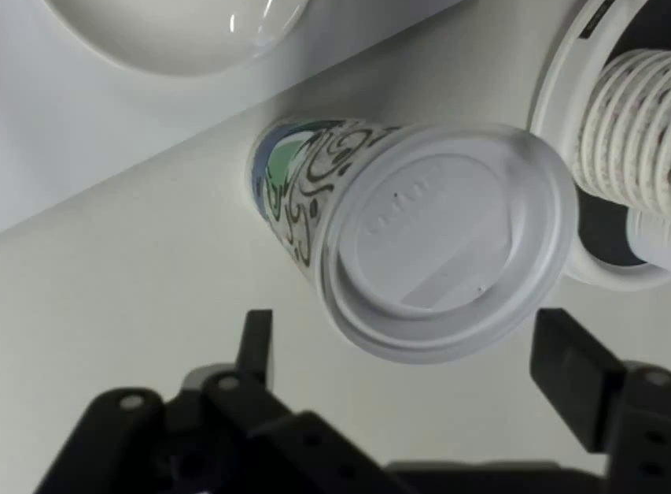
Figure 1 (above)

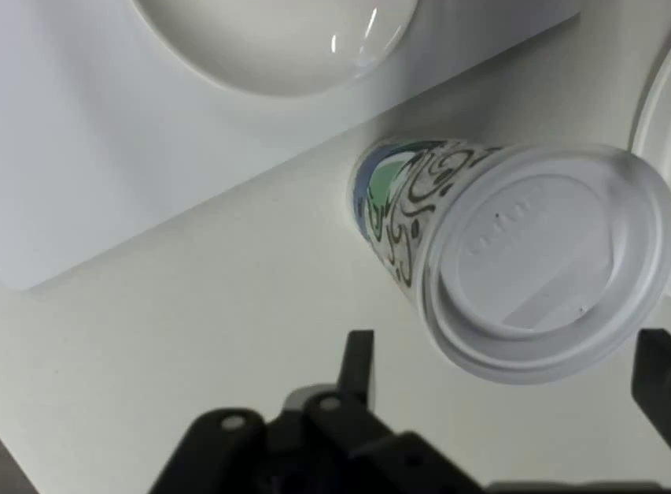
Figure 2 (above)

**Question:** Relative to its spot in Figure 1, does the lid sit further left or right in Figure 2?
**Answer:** right

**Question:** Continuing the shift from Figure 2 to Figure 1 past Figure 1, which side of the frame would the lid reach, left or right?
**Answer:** left

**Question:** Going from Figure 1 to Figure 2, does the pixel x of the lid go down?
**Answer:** no

